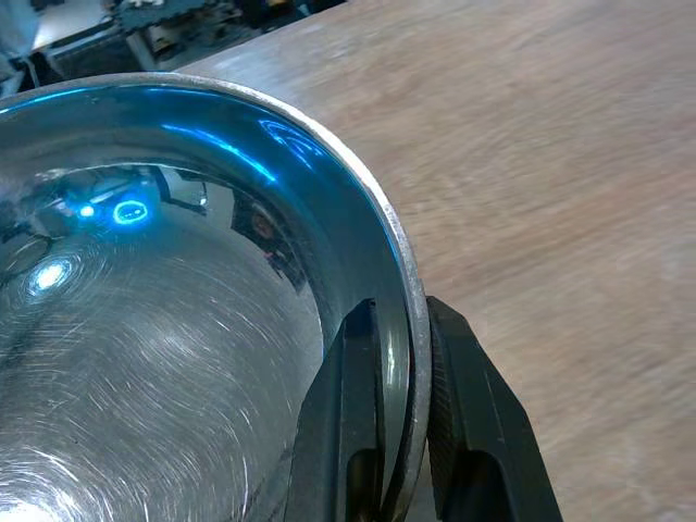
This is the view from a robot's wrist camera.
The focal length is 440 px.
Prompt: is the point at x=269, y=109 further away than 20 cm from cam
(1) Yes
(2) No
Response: (2) No

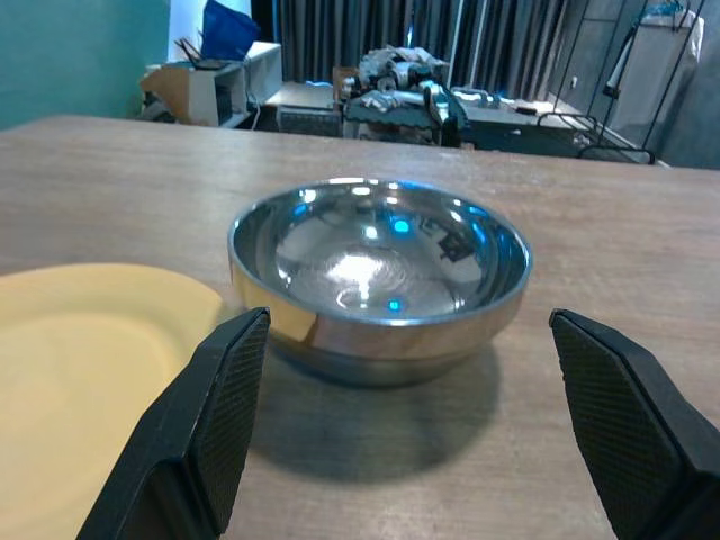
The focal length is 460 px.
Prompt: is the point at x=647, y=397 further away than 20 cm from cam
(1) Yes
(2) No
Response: (2) No

